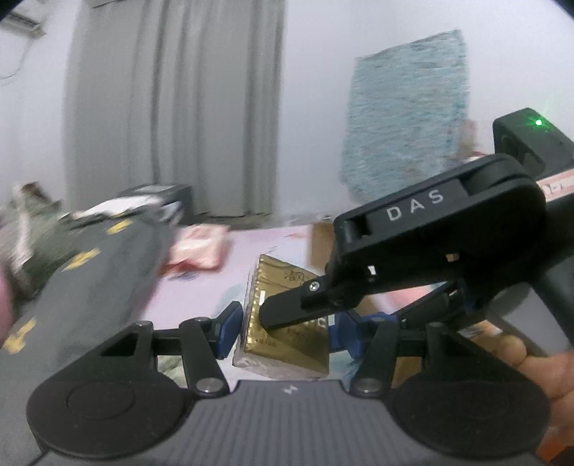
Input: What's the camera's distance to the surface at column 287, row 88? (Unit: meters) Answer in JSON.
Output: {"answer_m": 1.96}
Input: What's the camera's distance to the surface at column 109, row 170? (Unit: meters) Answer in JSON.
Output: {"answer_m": 2.08}
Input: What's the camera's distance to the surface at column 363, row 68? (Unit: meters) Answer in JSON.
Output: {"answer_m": 1.71}
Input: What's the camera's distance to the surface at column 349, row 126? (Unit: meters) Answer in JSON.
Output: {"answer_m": 1.99}
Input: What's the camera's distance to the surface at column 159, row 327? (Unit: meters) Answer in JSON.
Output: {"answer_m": 0.38}
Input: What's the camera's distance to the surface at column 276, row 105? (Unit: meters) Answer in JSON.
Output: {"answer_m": 2.13}
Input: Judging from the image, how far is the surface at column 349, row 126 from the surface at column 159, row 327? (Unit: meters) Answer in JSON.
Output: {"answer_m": 2.06}
